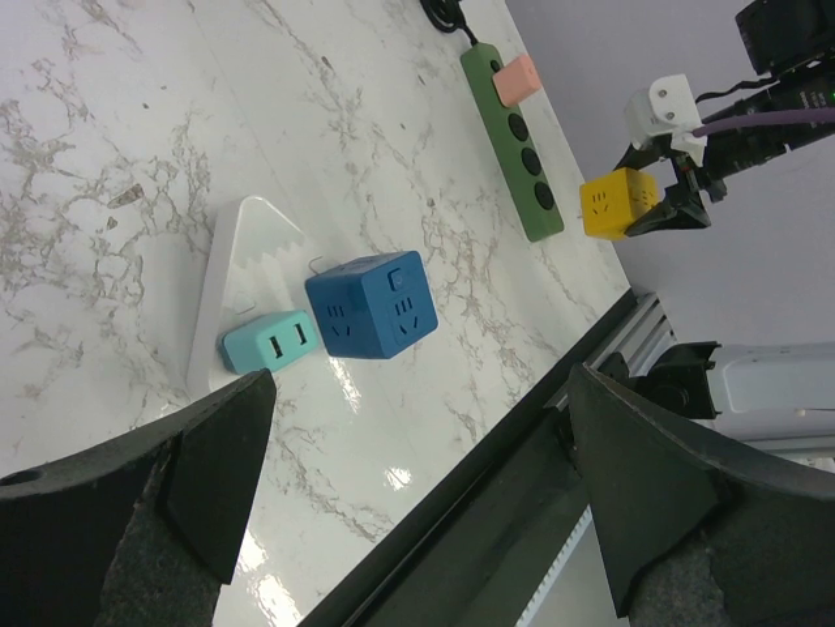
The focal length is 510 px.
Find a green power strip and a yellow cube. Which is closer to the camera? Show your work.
Green power strip: at (505, 124), depth ≈ 61.1 cm
Yellow cube: at (616, 199), depth ≈ 53.3 cm
Comparison: 53.3 < 61.1
Closer: yellow cube
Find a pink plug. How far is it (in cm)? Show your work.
Pixel: (517, 81)
Edges: (499, 93), (535, 68)
Apparent size = √((535 - 499)² + (93 - 68)²) = 44 px
True size ≈ 4.9 cm
Depth = focal length · true size / apparent size = 510 · 4.9 / 44 = 56.8 cm
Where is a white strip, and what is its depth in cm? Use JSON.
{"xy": [581, 528], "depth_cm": 55.4}
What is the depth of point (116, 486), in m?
0.074
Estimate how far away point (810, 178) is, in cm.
66.4
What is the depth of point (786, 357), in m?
0.471
